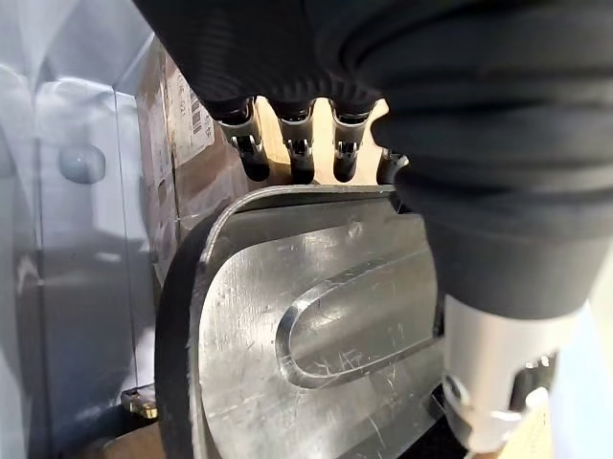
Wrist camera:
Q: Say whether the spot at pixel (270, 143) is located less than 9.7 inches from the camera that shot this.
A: yep
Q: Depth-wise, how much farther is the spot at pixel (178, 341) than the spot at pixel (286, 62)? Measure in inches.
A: 0.9
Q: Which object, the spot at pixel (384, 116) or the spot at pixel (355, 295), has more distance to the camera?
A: spot at pixel (355, 295)
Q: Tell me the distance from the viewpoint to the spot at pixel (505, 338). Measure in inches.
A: 2.6
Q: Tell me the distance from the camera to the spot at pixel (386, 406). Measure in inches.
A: 7.0
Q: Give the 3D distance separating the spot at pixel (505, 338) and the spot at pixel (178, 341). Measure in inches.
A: 3.8
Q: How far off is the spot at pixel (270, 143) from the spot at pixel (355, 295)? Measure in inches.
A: 4.3
